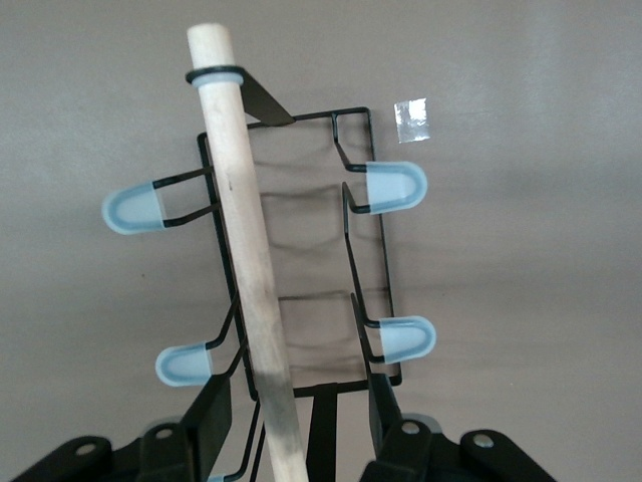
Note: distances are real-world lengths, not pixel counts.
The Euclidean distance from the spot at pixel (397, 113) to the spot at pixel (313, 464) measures 26 cm.
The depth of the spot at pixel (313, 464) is 27 cm.
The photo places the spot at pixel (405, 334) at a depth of 17 cm.
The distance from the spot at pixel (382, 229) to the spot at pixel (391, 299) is 6 cm.
